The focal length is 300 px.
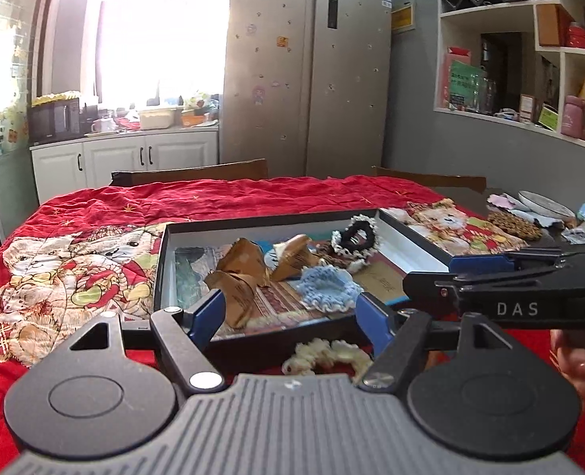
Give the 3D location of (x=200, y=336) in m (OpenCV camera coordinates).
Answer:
(-0.037, 0.040, 0.112)

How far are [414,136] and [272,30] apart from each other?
930 mm

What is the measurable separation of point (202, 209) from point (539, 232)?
0.754 meters

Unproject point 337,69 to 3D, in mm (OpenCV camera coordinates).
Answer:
(240, -886, 1370)

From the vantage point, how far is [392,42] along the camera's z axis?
4.705 feet

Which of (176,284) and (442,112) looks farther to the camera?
(442,112)

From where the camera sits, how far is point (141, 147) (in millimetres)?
1605

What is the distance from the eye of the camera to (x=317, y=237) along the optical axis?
41.9 cm

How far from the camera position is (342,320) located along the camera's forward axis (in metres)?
0.224

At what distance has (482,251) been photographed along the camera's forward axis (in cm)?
42.1

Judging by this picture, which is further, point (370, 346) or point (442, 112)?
point (442, 112)

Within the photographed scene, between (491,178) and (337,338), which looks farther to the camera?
(491,178)

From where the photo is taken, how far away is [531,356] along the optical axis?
0.184ft

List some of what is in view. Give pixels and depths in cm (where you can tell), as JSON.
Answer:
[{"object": "fridge", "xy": [310, 74], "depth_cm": 135.4}, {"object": "black-rimmed tray", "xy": [161, 257], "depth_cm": 29.5}, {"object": "black-and-white scrunchie", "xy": [357, 236]}, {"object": "cream scrunchie", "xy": [325, 355], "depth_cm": 21.5}, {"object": "red teddy-bear tablecloth", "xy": [98, 226], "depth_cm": 42.2}, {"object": "light blue knitted scrunchie", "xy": [325, 287], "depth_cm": 29.4}]

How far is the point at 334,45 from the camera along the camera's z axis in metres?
1.308

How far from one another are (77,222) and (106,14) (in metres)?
2.261

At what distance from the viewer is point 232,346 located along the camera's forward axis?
198mm

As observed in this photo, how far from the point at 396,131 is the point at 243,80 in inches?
35.33
